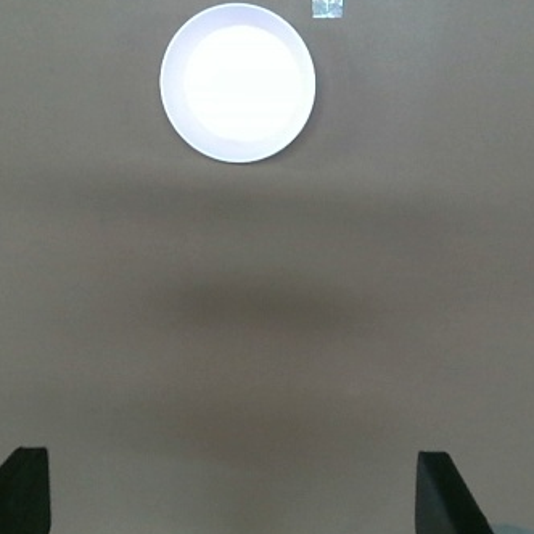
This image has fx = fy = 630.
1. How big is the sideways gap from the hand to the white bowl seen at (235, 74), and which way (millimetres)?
left: 23 mm
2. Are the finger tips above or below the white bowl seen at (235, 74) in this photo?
below
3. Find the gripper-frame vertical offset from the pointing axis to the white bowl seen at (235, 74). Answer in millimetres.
up: 156 mm
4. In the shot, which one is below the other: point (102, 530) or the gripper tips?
point (102, 530)
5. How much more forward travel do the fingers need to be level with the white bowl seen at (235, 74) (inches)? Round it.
approx. 14 in
